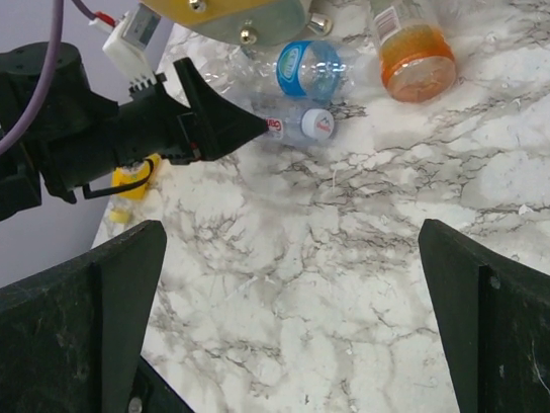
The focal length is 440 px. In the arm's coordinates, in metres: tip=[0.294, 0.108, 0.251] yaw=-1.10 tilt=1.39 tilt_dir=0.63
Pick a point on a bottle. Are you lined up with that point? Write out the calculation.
Bottle: at (415, 53)
Going straight down, the gripper lands at: (518, 306)
Error right in the image ≈ -0.019 m
Error up in the image ≈ 0.198 m
Image right, in the arm's axes = (cos(yaw), sin(yaw)) = (cos(-1.10), sin(-1.10)) = (0.454, -0.891)
Image up, in the arm's axes = (-sin(yaw), cos(yaw)) = (0.891, 0.454)
Move = error right × image right + error up × image up = -0.019 × (0.454, -0.891) + 0.198 × (0.891, 0.454) = (0.168, 0.107) m
Goal = tip + move = (0.294, 0.108) + (0.168, 0.107) = (0.462, 0.215) m
Length of the move = √(0.168² + 0.107²) = 0.199 m
Lined up (within 0.02 m)? 0.199 ≥ 0.02, so no
